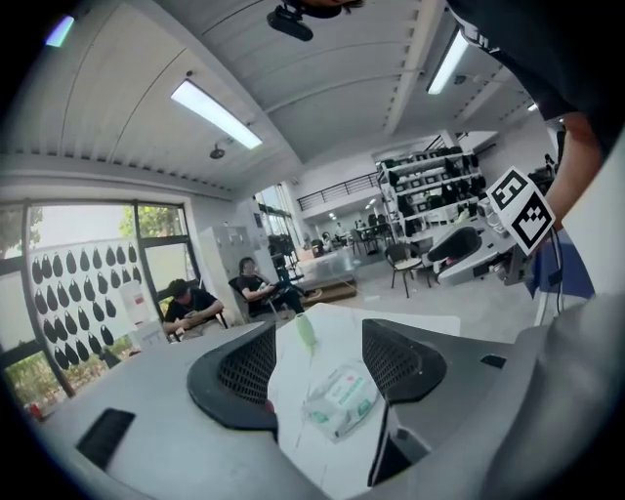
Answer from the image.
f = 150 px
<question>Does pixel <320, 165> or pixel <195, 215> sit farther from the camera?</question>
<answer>pixel <320, 165></answer>
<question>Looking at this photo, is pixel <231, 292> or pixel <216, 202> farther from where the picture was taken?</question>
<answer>pixel <216, 202></answer>
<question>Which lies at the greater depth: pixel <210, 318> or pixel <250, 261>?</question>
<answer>pixel <250, 261></answer>
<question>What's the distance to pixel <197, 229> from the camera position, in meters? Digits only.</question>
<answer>2.22</answer>
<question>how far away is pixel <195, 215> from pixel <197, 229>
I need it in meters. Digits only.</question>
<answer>0.27</answer>
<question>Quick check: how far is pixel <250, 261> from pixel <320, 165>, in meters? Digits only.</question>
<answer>2.33</answer>
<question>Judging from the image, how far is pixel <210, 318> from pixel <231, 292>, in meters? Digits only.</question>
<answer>0.79</answer>
